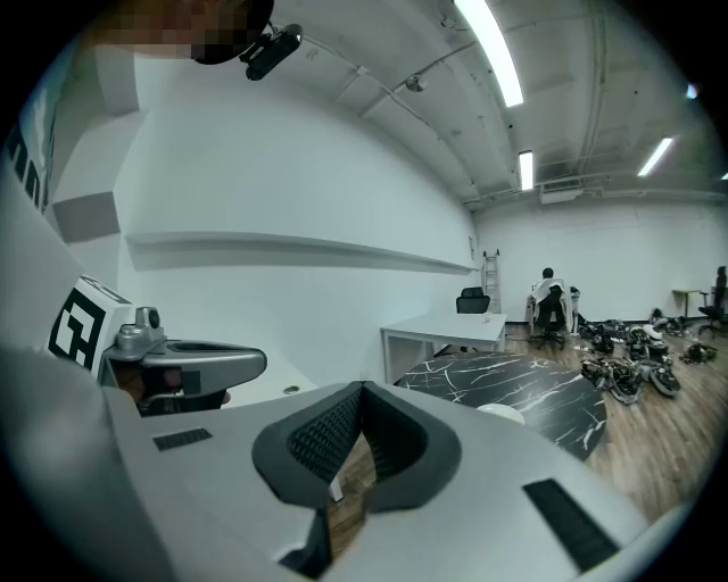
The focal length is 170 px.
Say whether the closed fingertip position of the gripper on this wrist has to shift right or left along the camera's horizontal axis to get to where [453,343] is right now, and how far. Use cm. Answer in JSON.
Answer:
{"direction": "right", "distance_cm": 63.6}

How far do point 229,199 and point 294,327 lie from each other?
856mm

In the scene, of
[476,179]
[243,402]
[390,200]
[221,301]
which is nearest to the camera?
[243,402]

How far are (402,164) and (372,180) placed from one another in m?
0.790

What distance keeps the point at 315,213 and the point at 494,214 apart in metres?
4.712

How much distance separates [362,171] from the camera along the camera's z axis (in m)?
1.362

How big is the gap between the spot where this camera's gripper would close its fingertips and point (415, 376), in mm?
718

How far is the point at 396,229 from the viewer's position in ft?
5.356

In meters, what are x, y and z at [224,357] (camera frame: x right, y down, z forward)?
(-0.112, 0.050, 0.110)

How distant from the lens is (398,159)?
179.2 cm

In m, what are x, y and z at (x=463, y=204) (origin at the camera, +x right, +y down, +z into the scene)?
(2.360, -2.187, 3.503)

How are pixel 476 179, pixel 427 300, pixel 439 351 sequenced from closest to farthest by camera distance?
pixel 427 300 → pixel 439 351 → pixel 476 179

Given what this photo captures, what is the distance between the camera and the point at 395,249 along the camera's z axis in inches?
62.57

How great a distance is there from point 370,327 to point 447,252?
6.046 ft

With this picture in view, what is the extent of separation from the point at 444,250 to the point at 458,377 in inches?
86.59

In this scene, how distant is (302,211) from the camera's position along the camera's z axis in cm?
98.8

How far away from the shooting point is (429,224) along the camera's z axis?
214.8cm

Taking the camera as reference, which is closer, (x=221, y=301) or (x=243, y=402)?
(x=243, y=402)

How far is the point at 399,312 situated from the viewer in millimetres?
1837

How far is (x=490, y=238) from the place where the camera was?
3725 mm

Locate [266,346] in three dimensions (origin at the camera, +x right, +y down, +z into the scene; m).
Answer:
(-0.606, 0.315, 0.953)

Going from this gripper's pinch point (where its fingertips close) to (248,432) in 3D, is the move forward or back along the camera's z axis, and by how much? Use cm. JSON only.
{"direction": "back", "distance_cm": 6.3}

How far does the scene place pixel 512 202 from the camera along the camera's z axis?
10.435 feet

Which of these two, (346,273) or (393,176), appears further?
(393,176)

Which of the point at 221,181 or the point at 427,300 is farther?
the point at 427,300

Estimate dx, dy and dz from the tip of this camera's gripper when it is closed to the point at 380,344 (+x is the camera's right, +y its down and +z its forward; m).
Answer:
(0.156, 0.429, 1.508)

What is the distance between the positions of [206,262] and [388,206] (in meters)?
1.549
